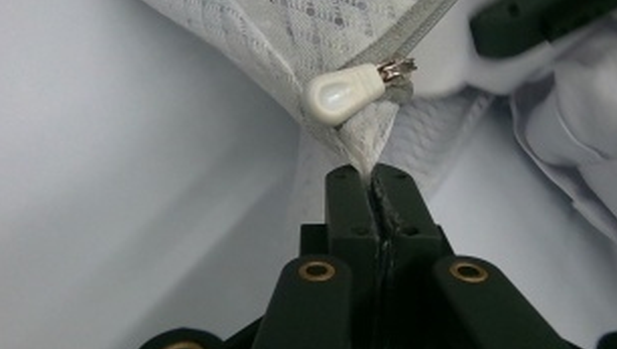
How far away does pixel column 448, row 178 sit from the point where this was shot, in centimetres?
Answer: It's about 17 centimetres away.
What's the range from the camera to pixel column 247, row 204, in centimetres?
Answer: 14 centimetres or so.
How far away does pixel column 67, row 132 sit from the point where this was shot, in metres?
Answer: The depth is 0.15 metres.
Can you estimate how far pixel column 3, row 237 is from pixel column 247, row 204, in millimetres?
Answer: The distance is about 69 millimetres.
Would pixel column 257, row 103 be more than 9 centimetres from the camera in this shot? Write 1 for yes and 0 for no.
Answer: 1
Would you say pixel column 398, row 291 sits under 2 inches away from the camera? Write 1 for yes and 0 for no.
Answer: 0
